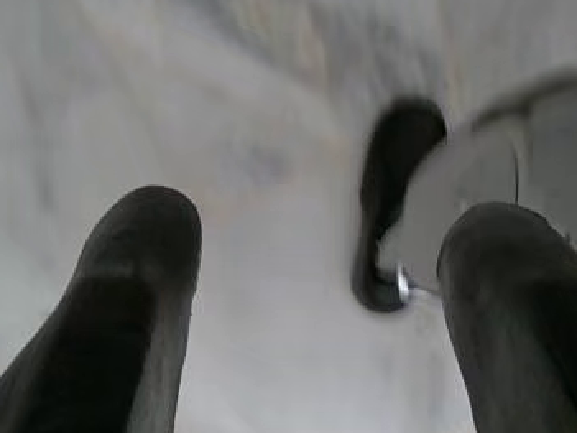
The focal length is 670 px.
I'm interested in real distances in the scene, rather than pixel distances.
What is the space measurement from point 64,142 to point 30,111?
4.3 cm

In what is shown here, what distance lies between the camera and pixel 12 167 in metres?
0.619

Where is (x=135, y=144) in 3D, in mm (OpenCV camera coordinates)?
(-141, -67, 611)

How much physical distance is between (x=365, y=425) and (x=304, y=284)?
0.151 meters

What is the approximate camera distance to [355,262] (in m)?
0.620

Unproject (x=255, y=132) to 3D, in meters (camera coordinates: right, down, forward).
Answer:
(-0.030, -0.076, 0.605)

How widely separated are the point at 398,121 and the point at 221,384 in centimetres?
29.8

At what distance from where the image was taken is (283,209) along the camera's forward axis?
614mm

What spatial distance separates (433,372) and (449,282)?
56.0 centimetres

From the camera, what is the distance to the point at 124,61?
0.601 metres

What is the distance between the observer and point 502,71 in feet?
1.943

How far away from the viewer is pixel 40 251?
2.065 feet

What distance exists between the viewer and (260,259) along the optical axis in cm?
62.1

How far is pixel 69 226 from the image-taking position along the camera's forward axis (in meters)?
0.625

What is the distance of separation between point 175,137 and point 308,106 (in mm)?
125

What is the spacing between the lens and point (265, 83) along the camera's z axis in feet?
1.964

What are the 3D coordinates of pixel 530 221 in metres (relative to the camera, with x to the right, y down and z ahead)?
(0.034, 0.001, 0.095)

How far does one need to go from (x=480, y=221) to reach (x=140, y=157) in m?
0.542
